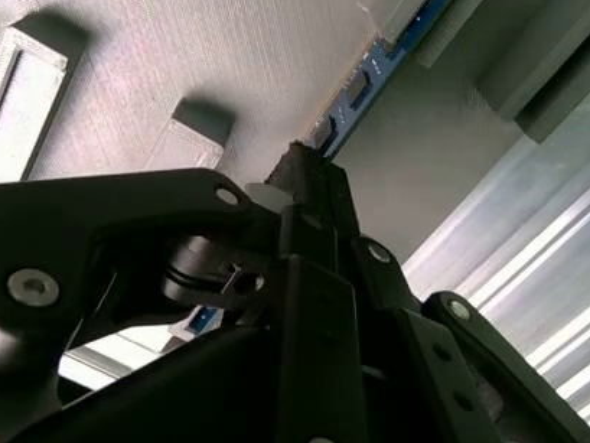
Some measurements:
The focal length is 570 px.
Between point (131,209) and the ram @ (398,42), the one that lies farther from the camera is the ram @ (398,42).
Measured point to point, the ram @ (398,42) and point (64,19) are 9 cm apart.
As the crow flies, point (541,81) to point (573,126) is 5 cm.
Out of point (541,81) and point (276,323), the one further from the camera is point (541,81).
